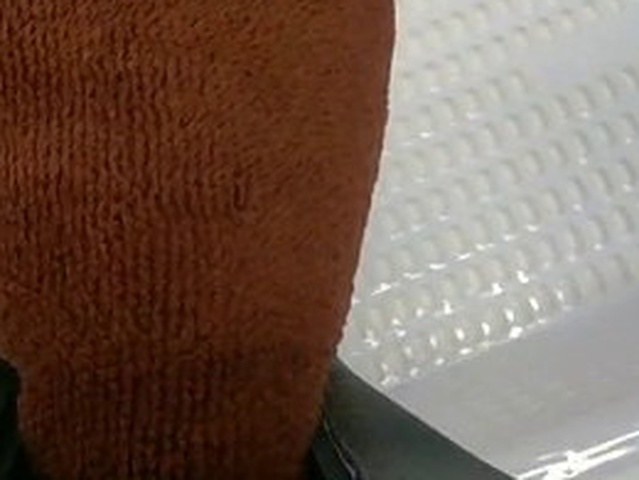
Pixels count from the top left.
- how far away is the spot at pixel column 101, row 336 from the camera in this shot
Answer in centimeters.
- About 10.3 centimeters.
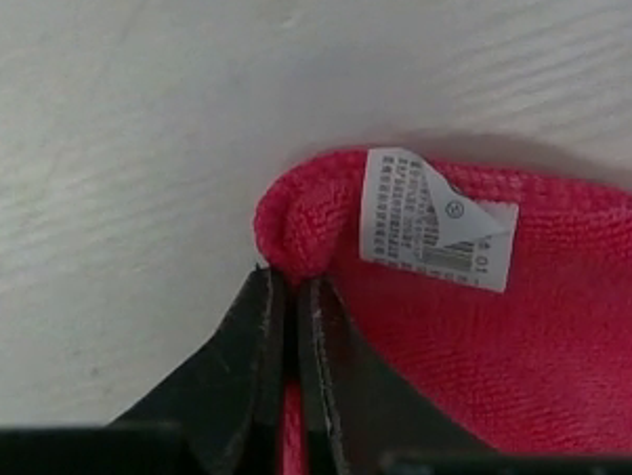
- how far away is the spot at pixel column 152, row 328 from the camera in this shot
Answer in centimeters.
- About 16.1 centimeters.
